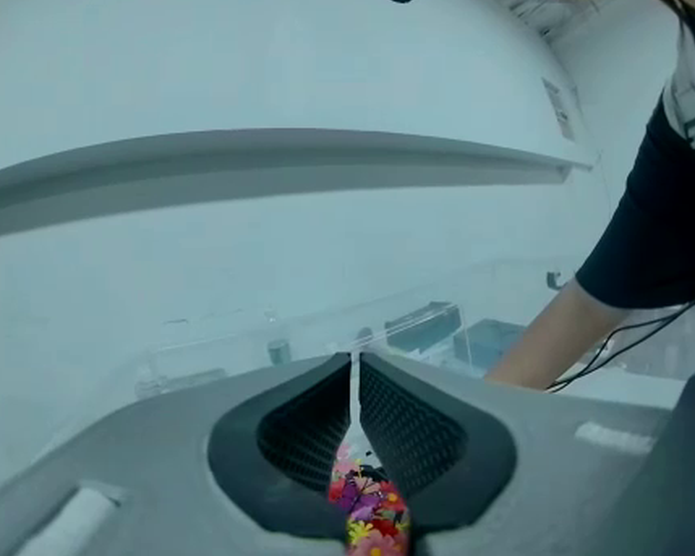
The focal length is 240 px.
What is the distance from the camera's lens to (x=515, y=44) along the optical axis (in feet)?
3.75

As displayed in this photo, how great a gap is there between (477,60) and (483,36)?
1.207ft

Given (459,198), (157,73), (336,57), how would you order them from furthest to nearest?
(459,198), (336,57), (157,73)

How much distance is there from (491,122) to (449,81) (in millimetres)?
324

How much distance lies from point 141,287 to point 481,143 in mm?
1473

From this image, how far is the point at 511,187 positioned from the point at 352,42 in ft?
4.00

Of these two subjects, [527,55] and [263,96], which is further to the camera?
[527,55]

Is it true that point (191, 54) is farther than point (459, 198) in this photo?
No

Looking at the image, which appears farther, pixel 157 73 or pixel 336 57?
pixel 336 57

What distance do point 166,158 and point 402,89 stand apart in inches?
34.71

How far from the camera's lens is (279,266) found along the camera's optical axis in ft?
2.58

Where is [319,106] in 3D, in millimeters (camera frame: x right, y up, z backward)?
(-95, 532, -647)

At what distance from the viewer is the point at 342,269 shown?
86.6cm

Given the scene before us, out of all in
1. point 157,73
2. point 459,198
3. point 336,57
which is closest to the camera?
point 157,73

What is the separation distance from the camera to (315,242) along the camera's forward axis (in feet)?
2.70

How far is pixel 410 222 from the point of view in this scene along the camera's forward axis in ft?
3.18

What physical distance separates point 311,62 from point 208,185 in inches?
21.11

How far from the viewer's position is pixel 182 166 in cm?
63.9

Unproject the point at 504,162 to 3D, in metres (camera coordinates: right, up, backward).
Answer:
(0.976, 0.685, -1.225)

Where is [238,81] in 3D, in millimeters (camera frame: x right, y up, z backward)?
(-334, 559, -547)

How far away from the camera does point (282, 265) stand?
0.79 metres

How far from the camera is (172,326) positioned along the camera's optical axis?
0.68 m

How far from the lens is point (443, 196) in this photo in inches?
40.59
